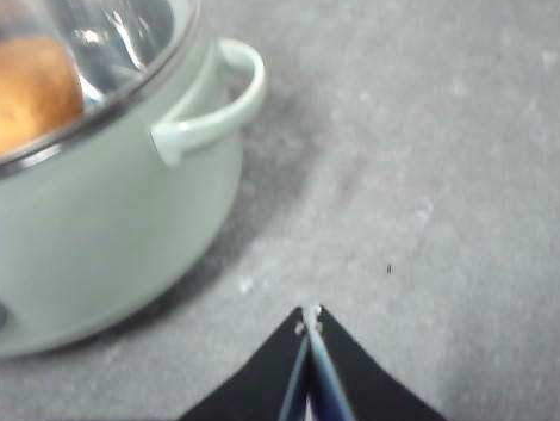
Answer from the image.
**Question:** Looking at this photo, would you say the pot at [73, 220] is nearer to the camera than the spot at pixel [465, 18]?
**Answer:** yes

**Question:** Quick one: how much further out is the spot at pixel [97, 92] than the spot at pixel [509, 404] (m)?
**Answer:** ~0.122 m

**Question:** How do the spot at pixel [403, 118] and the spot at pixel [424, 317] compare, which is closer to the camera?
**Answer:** the spot at pixel [424, 317]

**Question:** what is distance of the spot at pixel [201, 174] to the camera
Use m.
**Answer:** ~0.282 m

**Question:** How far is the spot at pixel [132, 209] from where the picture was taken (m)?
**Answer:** ~0.250 m

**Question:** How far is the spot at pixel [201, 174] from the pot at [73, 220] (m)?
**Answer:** ~0.071 m

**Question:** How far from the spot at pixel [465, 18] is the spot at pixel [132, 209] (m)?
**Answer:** ~0.371 m

